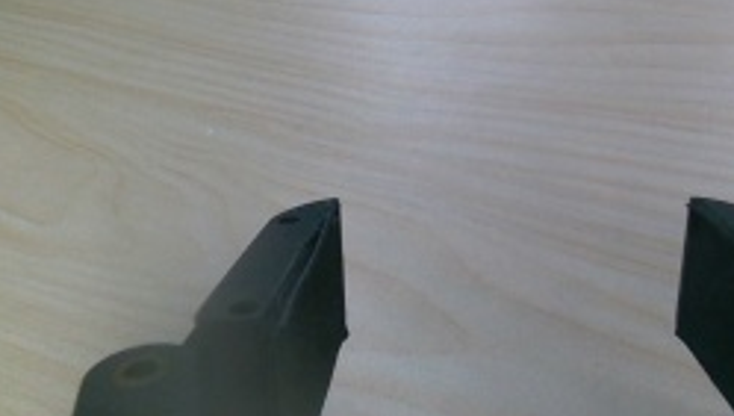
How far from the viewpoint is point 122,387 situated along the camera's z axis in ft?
0.220

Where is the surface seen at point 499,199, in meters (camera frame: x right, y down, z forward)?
(0.035, -0.002, 0.165)

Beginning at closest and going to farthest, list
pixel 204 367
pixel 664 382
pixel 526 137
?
pixel 204 367
pixel 664 382
pixel 526 137

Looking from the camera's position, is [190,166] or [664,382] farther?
[190,166]

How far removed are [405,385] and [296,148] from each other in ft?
0.286

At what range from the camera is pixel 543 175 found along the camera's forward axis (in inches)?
6.60

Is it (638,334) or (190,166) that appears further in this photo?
(190,166)

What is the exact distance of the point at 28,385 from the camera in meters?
0.158

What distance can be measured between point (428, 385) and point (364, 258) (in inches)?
1.55

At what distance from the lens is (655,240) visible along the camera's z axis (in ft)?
0.478

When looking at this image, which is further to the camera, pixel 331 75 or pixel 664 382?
pixel 331 75

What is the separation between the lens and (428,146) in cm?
18.5

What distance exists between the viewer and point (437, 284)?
15.1cm

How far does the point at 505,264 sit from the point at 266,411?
0.090m

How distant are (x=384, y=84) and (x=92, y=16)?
0.146 meters

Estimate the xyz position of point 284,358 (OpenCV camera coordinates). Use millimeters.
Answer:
(-9, 17, 74)

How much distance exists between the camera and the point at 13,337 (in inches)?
6.65

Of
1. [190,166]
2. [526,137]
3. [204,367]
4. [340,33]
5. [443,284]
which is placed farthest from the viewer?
[340,33]

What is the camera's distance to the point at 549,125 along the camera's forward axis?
18.0 centimetres

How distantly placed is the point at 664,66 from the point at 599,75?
2.0cm

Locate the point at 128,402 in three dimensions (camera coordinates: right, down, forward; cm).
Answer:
(-2.2, 1.9, 6.5)

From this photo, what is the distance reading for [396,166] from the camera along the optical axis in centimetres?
18.2

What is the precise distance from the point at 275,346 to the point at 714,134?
14.4 centimetres
